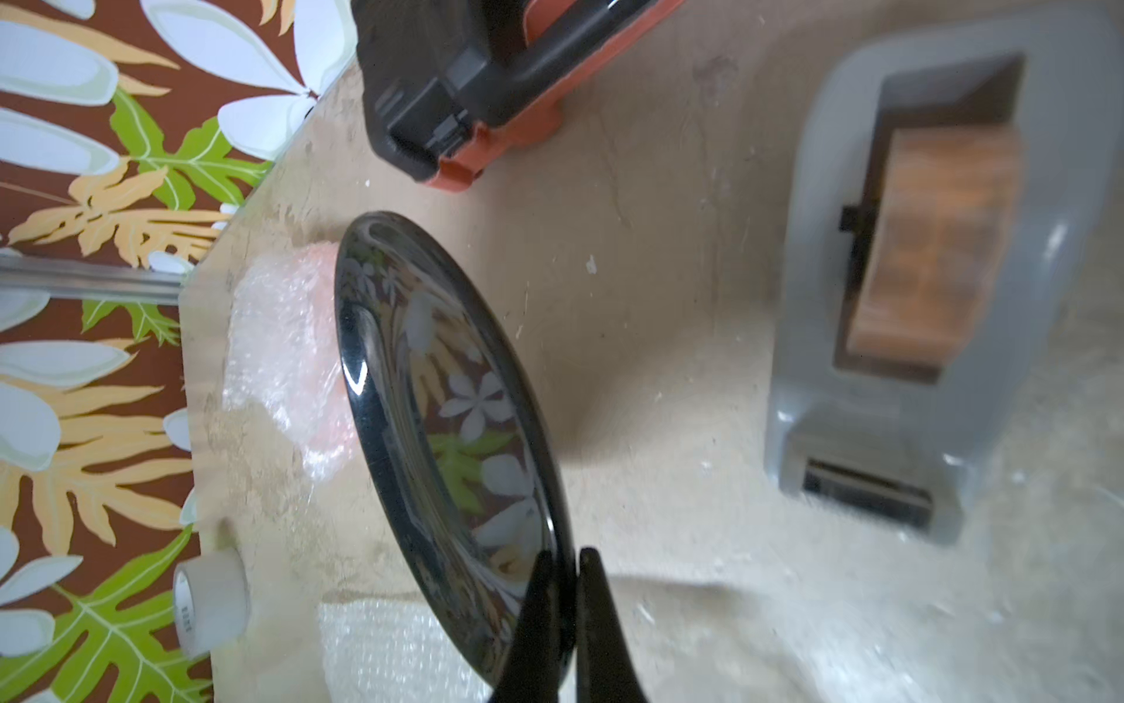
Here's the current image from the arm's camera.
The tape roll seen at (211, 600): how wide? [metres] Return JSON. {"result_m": 0.083}
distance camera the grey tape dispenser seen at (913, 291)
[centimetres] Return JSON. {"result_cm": 8.2}
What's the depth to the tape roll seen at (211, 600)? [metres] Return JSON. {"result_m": 0.433}
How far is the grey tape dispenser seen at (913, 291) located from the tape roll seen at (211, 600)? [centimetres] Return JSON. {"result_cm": 63.5}
